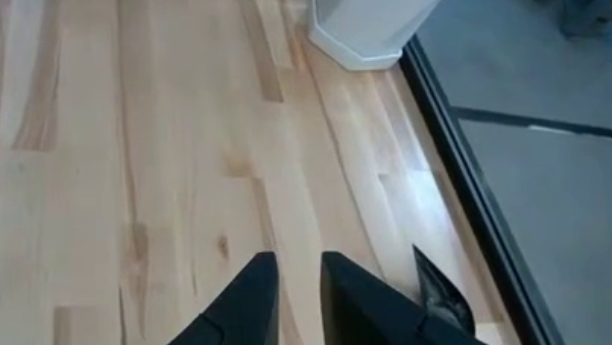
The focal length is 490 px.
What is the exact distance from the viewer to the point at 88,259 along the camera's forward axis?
341 millimetres

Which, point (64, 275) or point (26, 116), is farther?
point (26, 116)

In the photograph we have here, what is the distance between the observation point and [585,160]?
2439 millimetres

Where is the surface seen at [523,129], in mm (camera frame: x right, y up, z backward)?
(985, 192, -2358)

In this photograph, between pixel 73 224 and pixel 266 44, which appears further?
pixel 266 44

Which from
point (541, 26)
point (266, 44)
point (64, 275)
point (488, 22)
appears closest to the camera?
point (64, 275)

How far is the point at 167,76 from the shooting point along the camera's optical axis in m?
0.473

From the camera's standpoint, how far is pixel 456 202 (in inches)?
21.48

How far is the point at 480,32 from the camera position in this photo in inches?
107.71

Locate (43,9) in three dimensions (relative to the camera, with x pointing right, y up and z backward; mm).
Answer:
(-251, 155, -455)

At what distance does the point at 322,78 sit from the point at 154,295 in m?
0.324

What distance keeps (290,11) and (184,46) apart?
0.555 feet

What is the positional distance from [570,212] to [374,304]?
234.1 centimetres

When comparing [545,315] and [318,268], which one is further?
[545,315]

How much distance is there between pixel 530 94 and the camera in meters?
2.573

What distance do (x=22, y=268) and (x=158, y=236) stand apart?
99 millimetres

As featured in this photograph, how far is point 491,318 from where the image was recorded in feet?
1.549

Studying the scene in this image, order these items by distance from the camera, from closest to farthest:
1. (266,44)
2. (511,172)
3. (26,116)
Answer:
(26,116)
(266,44)
(511,172)

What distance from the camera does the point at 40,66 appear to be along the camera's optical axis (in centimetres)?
41.8

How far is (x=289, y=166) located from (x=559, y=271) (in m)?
1.765

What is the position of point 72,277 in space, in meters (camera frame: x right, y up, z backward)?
(-0.163, -0.073, -0.329)

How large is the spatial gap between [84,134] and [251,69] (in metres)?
0.198

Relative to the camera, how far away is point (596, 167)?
8.013 ft
